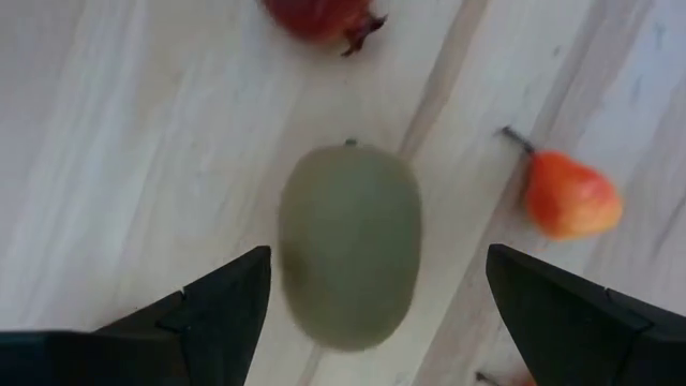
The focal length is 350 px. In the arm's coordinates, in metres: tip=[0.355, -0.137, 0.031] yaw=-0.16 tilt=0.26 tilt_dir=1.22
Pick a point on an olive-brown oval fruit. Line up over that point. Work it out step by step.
Olive-brown oval fruit: pixel (351, 246)
Going straight down, the gripper lands at: (377, 256)
Gap right in the picture ~ -0.009 m
Gap up in the picture ~ 0.007 m
Picture right, in the arm's axes = (cos(yaw), sin(yaw)) = (cos(-0.16), sin(-0.16)) = (0.987, -0.159)
Picture up, in the arm's axes = (-sin(yaw), cos(yaw)) = (0.159, 0.987)
Move = gap right * picture right + gap up * picture up = -0.009 * (0.987, -0.159) + 0.007 * (0.159, 0.987) = (-0.008, 0.008) m
New position = tip + move = (0.355, -0.137) + (-0.008, 0.008) = (0.347, -0.129) m
Distance to move = sqrt((-0.008)**2 + 0.008**2) = 0.011 m
Lined up before the move (within 0.02 m)? 0.011 < 0.02, so yes
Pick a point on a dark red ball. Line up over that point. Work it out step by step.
Dark red ball: pixel (319, 17)
Going straight down, the gripper lands at: (377, 256)
Gap right in the picture ~ -0.017 m
Gap up in the picture ~ 0.074 m
Picture right, in the arm's axes = (cos(yaw), sin(yaw)) = (cos(-0.16), sin(-0.16)) = (0.987, -0.159)
Picture up, in the arm's axes = (-sin(yaw), cos(yaw)) = (0.159, 0.987)
Move = gap right * picture right + gap up * picture up = -0.017 * (0.987, -0.159) + 0.074 * (0.159, 0.987) = (-0.005, 0.076) m
New position = tip + move = (0.355, -0.137) + (-0.005, 0.076) = (0.350, -0.061) m
Distance to move = sqrt((-0.005)**2 + 0.076**2) = 0.076 m
Lined up before the move (within 0.02 m)? 0.076 >= 0.02, so no
